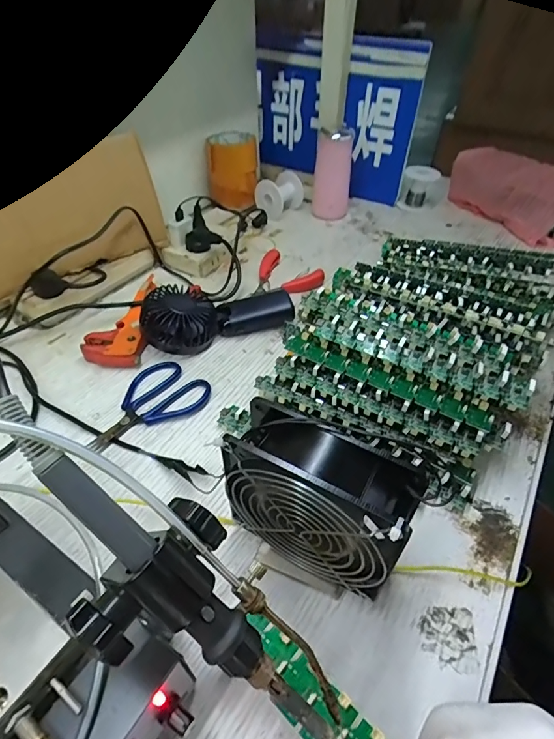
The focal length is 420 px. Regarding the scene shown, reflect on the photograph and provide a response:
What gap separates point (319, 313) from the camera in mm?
421

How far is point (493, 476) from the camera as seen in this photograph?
0.372 metres

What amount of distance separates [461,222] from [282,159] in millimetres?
363

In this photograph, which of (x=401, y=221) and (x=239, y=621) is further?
(x=401, y=221)

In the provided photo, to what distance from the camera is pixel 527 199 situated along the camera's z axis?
0.633 m

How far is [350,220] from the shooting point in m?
0.724

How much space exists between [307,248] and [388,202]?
0.725ft

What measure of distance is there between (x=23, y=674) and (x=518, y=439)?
41.7 centimetres

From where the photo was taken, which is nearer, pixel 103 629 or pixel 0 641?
pixel 103 629

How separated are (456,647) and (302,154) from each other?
30.98 inches

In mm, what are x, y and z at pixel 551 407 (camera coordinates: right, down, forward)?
(283, 39, 429)

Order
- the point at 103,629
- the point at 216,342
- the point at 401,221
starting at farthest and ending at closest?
the point at 401,221 → the point at 216,342 → the point at 103,629

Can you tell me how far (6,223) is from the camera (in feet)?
1.555

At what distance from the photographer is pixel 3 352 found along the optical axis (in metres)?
0.477

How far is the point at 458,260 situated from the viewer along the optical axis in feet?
1.732

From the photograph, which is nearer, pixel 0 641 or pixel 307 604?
pixel 0 641

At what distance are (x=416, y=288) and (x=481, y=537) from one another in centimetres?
27.1

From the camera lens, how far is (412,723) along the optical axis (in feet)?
0.827

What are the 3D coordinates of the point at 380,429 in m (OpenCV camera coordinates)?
(0.094, 0.054, 0.380)

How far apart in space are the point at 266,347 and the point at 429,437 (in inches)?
8.49

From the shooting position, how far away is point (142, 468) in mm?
381

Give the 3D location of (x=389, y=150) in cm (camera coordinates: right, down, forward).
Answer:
(18.9, -36.9, 70.0)

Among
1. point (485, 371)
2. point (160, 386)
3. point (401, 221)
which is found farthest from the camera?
point (401, 221)
